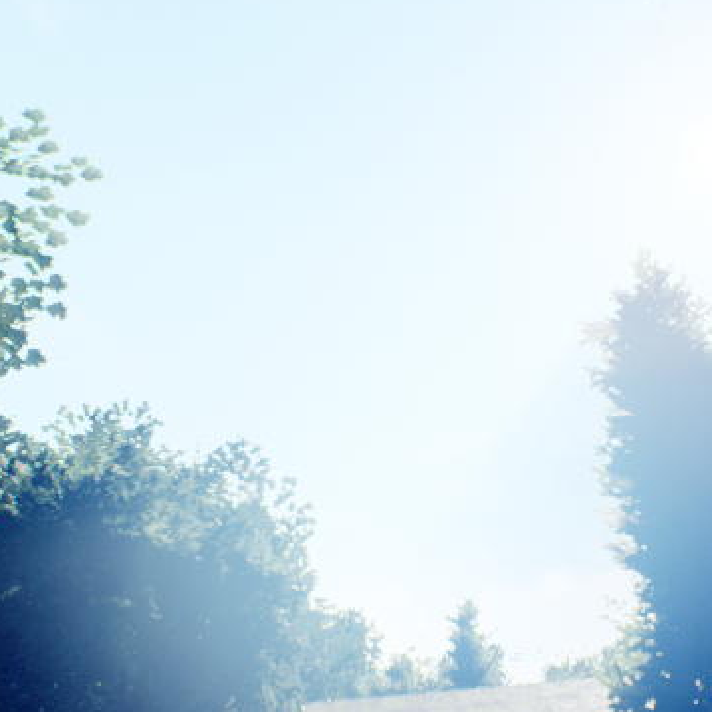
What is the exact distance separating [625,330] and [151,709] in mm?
34138

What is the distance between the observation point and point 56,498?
1176 inches

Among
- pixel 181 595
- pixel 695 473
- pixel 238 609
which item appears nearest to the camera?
pixel 695 473

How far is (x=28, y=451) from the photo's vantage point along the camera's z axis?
121 feet

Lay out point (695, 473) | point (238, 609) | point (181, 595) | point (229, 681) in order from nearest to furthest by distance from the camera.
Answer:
point (695, 473) → point (181, 595) → point (238, 609) → point (229, 681)

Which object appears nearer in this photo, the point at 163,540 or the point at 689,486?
the point at 689,486

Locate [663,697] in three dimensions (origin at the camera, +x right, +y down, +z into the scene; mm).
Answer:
(8662, 9660, 15799)

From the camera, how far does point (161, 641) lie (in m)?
31.2

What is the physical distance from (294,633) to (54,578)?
39.1ft

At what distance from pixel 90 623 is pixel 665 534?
2264 cm

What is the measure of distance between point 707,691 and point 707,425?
7.47 meters

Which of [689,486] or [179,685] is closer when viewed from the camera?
[689,486]

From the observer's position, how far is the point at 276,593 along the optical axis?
1295 inches

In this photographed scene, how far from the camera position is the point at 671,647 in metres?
15.6

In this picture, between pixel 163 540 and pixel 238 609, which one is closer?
pixel 163 540

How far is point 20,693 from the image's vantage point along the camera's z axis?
35.6 m

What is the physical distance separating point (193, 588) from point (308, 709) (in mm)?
13183

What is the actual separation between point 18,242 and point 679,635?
18569 mm

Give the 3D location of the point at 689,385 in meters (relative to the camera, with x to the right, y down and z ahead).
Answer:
(11.06, 1.02, 19.34)

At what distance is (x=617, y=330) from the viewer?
75.0 feet

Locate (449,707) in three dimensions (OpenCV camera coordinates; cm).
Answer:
(343, 1276, 2152)

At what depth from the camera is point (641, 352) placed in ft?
66.5

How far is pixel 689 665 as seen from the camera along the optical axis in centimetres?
1528
